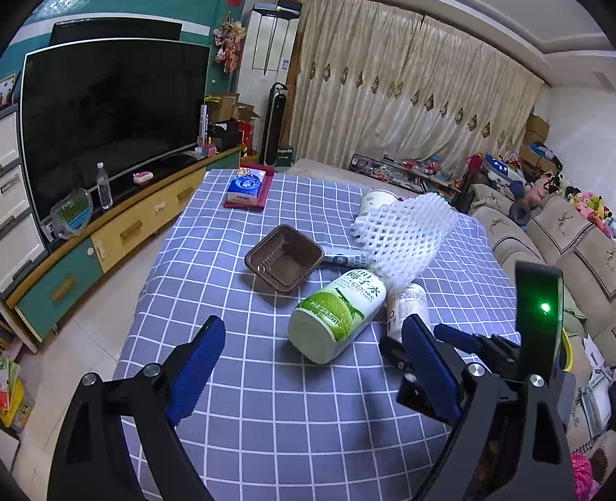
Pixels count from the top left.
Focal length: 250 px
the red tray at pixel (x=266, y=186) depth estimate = 17.2 in.
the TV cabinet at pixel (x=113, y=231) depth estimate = 36.8 in.
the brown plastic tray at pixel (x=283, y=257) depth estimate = 11.6 in.
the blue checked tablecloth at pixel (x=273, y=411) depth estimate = 6.4 in.
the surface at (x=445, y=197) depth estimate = 90.1 in.
